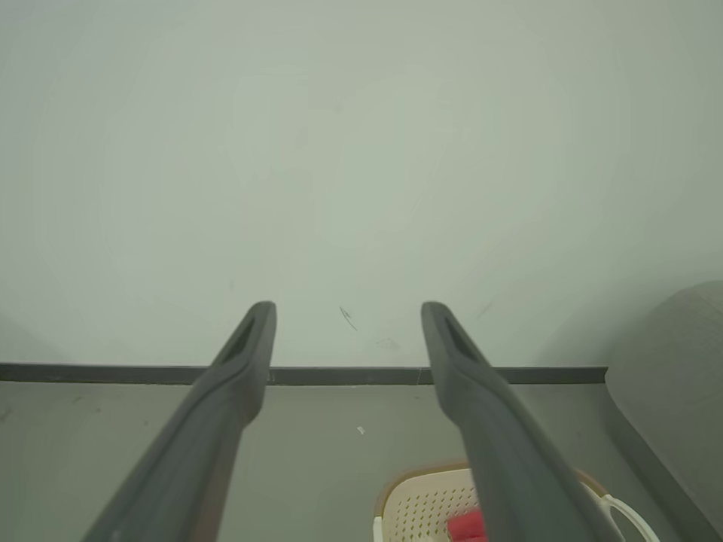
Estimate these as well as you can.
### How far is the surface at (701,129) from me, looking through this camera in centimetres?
51.2 cm

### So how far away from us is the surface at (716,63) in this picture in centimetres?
46.3 cm

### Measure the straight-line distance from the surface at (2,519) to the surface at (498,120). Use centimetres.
87.5 cm

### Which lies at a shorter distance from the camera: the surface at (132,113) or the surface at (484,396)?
The surface at (484,396)

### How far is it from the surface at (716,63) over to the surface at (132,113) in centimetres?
78.9 cm

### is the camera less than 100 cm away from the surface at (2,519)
Yes

